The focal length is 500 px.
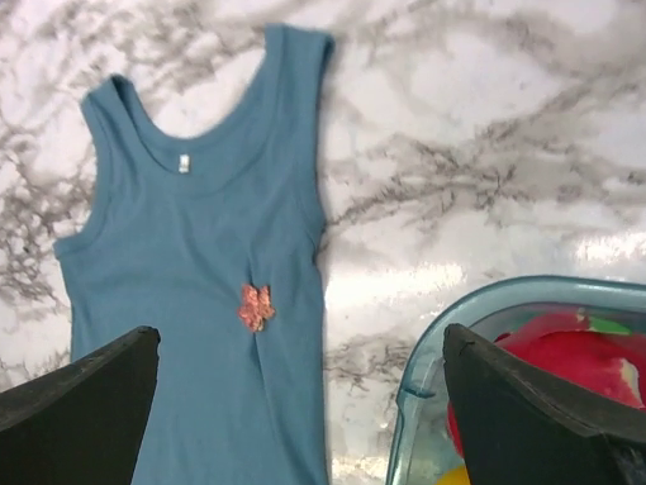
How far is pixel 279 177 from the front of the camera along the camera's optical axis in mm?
426

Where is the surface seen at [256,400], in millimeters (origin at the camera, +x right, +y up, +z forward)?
(-57, -136, 421)

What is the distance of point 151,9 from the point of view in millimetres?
537

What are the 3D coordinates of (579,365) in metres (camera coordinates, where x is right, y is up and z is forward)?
(0.123, -0.059, 0.235)

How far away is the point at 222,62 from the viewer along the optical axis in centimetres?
48.0

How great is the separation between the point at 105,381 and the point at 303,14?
15.93 inches

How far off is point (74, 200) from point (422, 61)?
0.416 meters

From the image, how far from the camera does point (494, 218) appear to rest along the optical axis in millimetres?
345

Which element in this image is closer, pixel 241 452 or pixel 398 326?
pixel 398 326

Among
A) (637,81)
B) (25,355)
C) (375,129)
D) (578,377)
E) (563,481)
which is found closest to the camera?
(563,481)

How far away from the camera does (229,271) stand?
446mm

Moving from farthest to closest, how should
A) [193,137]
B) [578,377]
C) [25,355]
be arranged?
[25,355] > [193,137] > [578,377]

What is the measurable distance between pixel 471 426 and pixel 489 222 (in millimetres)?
248

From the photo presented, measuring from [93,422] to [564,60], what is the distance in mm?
351

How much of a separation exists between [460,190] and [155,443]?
0.369 metres

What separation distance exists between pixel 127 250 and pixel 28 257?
0.594 ft

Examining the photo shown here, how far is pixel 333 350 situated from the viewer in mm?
392

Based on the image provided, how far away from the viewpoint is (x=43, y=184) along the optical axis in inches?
23.62

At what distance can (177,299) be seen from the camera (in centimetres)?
47.5

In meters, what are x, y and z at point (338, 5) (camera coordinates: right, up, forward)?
(0.013, 0.198, 0.424)

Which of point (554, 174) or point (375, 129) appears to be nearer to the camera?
point (554, 174)

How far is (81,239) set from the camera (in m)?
0.552

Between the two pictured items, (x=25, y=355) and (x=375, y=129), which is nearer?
(x=375, y=129)
